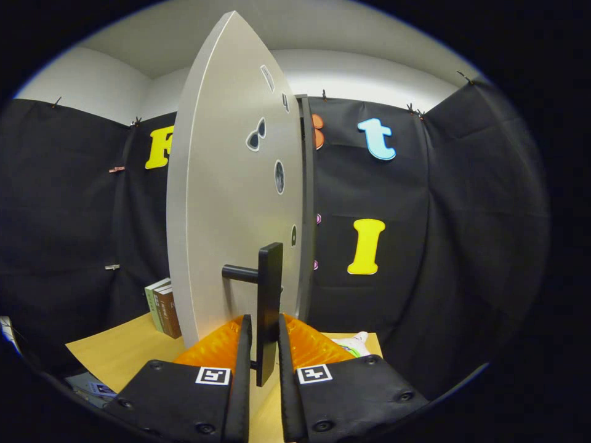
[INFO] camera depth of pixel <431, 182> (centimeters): 84
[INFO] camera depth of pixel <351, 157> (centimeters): 86
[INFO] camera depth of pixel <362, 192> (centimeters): 87
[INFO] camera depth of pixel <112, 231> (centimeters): 83
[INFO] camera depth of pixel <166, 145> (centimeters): 88
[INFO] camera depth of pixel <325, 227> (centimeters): 88
